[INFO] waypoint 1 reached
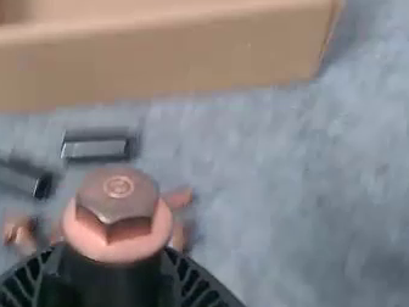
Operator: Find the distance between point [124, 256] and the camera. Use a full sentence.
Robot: The range from the camera to point [124, 256] is 10.5 cm.
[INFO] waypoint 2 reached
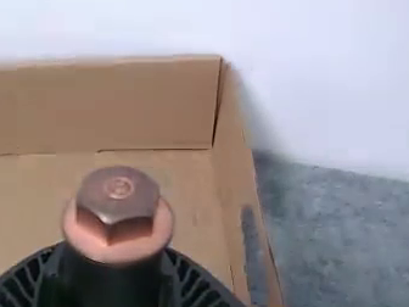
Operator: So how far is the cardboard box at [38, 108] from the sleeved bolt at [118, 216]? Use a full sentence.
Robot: A straight line from the cardboard box at [38, 108] to the sleeved bolt at [118, 216] would be 19.7 cm long.
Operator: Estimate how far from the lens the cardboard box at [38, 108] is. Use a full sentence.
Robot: The cardboard box at [38, 108] sits 28.5 cm from the camera.
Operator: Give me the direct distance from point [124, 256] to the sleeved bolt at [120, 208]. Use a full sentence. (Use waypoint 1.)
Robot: The segment joining point [124, 256] and the sleeved bolt at [120, 208] has a length of 0.9 cm.
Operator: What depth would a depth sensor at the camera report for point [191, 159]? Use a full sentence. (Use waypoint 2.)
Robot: The range from the camera to point [191, 159] is 32.1 cm.
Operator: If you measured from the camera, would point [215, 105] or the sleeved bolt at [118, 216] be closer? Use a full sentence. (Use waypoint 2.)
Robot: In the comparison between point [215, 105] and the sleeved bolt at [118, 216], the closer to the camera is the sleeved bolt at [118, 216].
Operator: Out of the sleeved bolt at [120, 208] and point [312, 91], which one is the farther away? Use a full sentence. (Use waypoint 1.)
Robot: Of the two, the sleeved bolt at [120, 208] and point [312, 91], the farther is point [312, 91].
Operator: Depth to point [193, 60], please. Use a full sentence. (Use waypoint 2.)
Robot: The range from the camera to point [193, 60] is 28.2 cm.
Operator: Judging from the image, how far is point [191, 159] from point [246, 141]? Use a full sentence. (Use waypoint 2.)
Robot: In the real scene, point [191, 159] and point [246, 141] are separated by 7.5 cm, point to point.
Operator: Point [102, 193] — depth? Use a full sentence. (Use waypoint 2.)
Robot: The distance from the camera to point [102, 193] is 10.9 cm.
